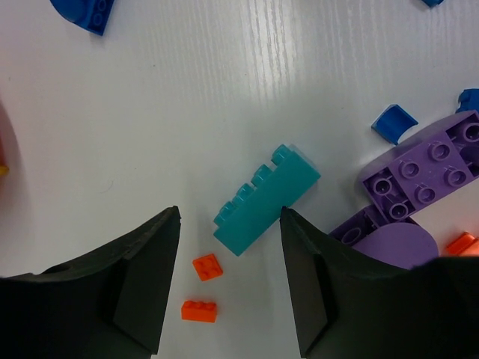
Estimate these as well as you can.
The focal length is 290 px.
Prompt: If the wrist camera were remounted upside down, on which side of the purple studded brick at pixel (x=436, y=161) would the gripper show up in its photos, left or right?
Response: right

Prompt: Measuring sideways from the purple studded brick at pixel (x=436, y=161), which edge of the frame, right or left, could a ruler reach in the shortest distance?
Response: right

